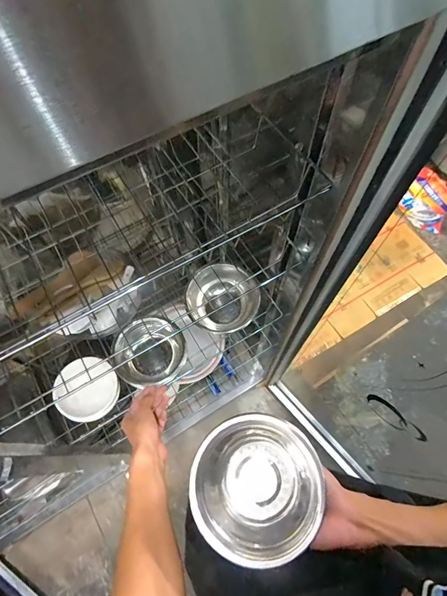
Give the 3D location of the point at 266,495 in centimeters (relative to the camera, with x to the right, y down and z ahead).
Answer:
(5.3, 24.7, 41.2)

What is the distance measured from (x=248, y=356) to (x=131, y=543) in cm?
90.2

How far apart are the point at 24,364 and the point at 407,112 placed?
1075mm

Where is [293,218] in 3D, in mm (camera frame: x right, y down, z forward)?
(111, -127, 523)

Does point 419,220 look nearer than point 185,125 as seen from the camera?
No

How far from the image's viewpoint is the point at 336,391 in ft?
4.603

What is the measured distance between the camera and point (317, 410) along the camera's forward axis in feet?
4.513

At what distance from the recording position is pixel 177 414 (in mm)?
1234

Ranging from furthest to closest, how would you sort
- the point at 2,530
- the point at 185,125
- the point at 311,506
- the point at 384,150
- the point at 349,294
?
1. the point at 349,294
2. the point at 2,530
3. the point at 185,125
4. the point at 311,506
5. the point at 384,150

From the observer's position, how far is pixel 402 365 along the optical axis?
1449mm

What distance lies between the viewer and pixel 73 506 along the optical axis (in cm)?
122.6

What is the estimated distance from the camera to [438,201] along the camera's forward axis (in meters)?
1.542

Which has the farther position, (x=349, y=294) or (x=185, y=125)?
(x=349, y=294)

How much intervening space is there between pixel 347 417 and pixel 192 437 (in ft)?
2.107

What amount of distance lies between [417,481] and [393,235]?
121.0 cm

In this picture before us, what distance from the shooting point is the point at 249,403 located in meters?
1.409

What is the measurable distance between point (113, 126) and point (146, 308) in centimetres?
46.5

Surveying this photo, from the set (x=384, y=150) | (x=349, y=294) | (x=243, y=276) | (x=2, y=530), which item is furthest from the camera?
(x=349, y=294)

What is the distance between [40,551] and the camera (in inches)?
46.44

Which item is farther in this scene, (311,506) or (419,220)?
(419,220)

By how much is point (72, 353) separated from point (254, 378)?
65.2cm

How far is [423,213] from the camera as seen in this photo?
1.639 meters

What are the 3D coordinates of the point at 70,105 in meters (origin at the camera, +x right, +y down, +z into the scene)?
(-0.392, -0.493, 0.843)
